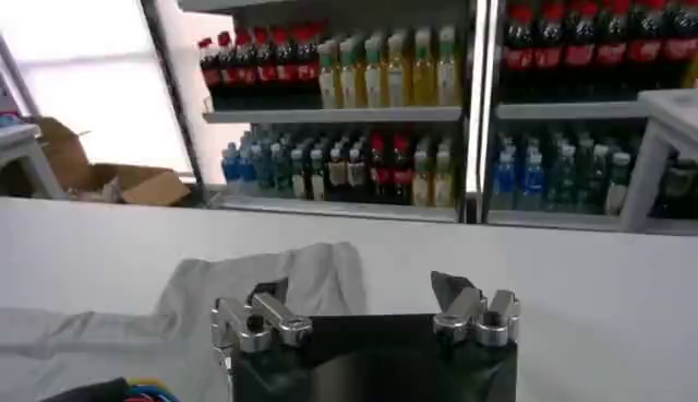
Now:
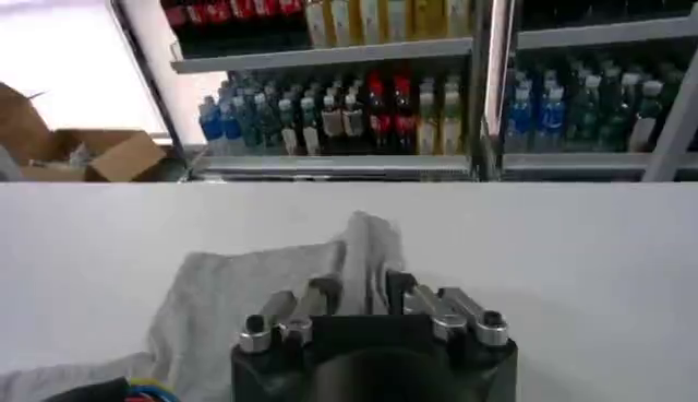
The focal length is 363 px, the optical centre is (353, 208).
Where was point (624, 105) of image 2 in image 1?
[599, 172]
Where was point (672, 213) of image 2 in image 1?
[538, 248]
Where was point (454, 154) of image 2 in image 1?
[445, 207]
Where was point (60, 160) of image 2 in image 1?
[95, 190]
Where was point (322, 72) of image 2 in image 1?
[331, 129]
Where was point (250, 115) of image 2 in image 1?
[265, 161]
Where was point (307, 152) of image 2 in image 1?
[313, 197]
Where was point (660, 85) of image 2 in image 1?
[628, 157]
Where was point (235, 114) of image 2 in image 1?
[252, 159]
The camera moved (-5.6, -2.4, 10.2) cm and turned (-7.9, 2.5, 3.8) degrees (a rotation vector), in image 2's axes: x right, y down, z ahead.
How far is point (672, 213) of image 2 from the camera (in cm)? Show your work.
Match in image 1: (538, 248)
Lens distortion: small
With the camera's turn undone = (538, 248) rotated by (7.9, -2.5, -3.8) degrees = (518, 186)
Parallax in x = 518 − 672 = -154 px
Pixels from centre = 518 − 353 = 165 px
Depth = (focal length × move right − pixels from centre × move ahead) ÷ parallax = (363 × (-5.6) − 165 × 10.2) ÷ (-154) = (-2032.8 − 1683) ÷ (-154) = -3715.8 ÷ (-154) = 24.1 cm
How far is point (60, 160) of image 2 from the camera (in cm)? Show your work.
Match in image 1: (95, 190)
Lens distortion: small
With the camera's turn undone = (95, 190) rotated by (7.9, -2.5, -3.8) degrees = (64, 156)
Parallax in x = 64 − 60 = 4 px, too small to triangulate
Depth ≈ 228.8 cm
